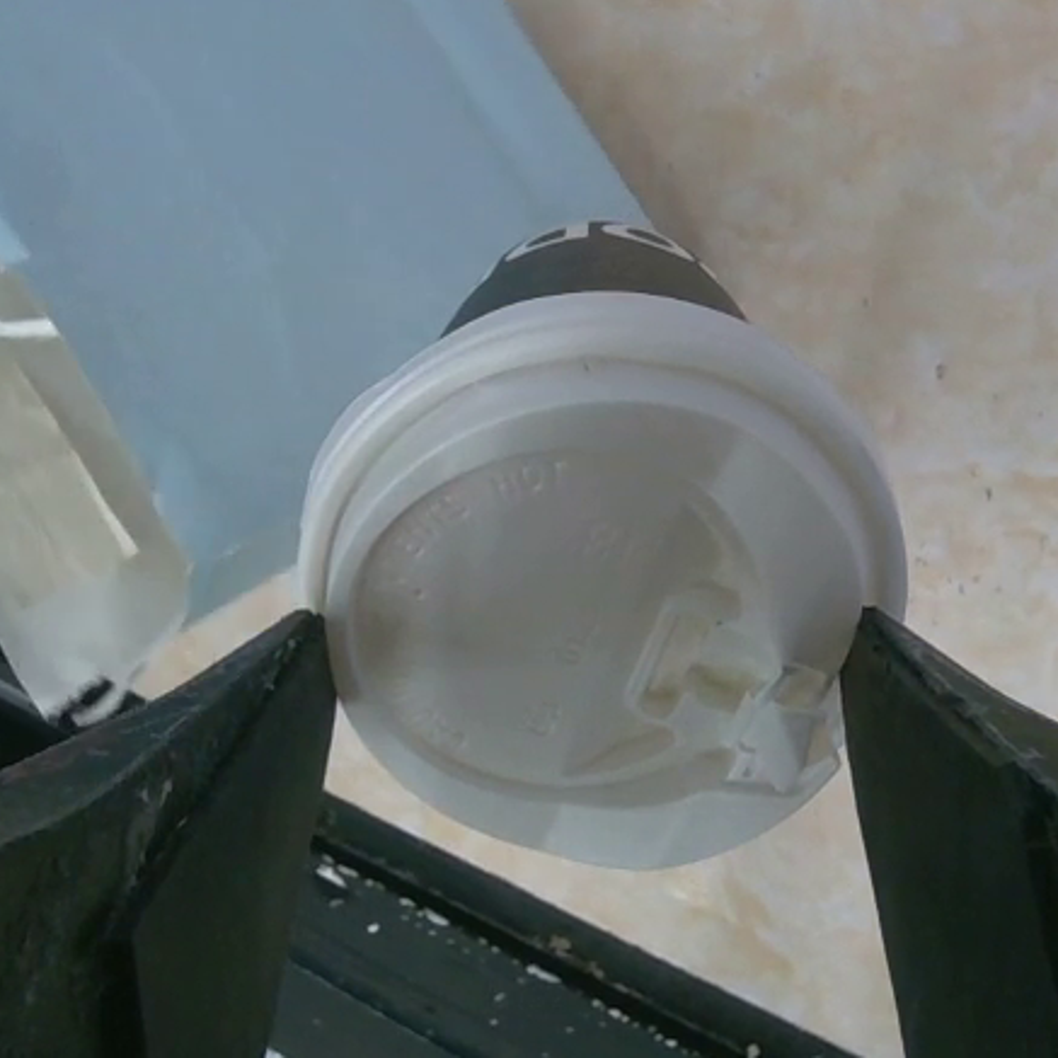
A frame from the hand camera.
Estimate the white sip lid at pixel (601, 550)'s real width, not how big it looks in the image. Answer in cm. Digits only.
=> 7.5
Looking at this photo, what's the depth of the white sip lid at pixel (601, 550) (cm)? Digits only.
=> 13.5
